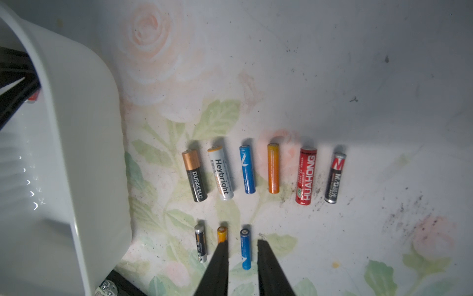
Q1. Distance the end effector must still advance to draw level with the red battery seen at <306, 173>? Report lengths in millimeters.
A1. approx. 57 mm

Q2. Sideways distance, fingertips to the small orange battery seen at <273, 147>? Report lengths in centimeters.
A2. right 3.0 cm

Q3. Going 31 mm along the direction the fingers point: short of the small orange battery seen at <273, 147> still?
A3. yep

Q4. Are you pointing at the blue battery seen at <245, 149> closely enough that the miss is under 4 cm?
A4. yep

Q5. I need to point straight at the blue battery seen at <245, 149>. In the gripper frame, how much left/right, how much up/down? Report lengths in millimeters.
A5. right 6 mm and up 23 mm

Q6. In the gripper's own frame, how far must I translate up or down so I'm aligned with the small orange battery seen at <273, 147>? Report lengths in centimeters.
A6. up 2.7 cm

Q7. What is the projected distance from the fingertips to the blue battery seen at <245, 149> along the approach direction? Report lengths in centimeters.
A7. approx. 7.1 cm

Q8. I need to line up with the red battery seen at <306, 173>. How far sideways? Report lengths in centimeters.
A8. right 5.8 cm

